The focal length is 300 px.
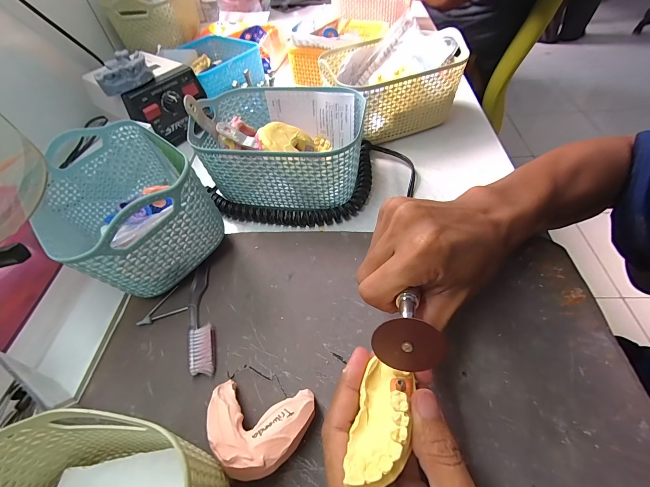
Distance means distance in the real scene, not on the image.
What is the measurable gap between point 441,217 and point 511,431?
5.63 inches

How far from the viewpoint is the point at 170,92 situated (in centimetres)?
38.8

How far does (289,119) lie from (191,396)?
299mm

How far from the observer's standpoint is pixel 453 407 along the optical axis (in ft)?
0.668

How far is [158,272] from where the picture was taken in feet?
0.808

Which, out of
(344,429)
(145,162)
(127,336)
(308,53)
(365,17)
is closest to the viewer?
(344,429)

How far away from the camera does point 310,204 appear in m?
0.315

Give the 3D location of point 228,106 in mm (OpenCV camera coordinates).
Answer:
(-111, -158, 349)

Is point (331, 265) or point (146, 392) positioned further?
point (331, 265)

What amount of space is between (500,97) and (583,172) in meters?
0.836

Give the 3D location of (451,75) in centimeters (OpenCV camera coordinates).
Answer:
(14.5, -19.2, 34.7)

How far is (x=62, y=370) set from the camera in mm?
239

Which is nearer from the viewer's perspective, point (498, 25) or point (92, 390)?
point (92, 390)

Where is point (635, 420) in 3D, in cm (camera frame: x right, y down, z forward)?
(19.4, 11.1, 19.0)

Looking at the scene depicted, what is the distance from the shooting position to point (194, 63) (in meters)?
0.508

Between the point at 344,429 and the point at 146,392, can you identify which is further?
the point at 146,392

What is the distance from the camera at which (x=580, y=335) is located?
225mm

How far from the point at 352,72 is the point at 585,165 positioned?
0.291 m

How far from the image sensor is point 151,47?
51.5 centimetres

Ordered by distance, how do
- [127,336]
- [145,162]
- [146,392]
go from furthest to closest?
[145,162]
[127,336]
[146,392]

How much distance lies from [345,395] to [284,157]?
0.194 meters

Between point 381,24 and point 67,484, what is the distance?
0.625 metres

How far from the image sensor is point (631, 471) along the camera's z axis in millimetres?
176
